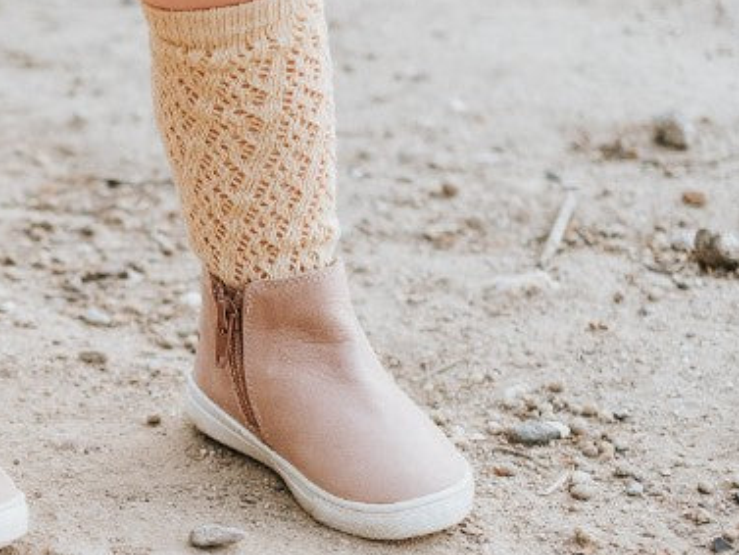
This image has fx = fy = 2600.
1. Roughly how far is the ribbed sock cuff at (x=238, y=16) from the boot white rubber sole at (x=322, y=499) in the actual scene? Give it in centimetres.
20.6 cm
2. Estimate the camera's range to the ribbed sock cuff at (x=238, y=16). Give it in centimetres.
104.6 cm
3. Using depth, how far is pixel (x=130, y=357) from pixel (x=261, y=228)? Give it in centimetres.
18.1 cm
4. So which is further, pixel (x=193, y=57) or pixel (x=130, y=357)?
Pixel (x=130, y=357)
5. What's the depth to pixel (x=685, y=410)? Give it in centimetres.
117.4 cm
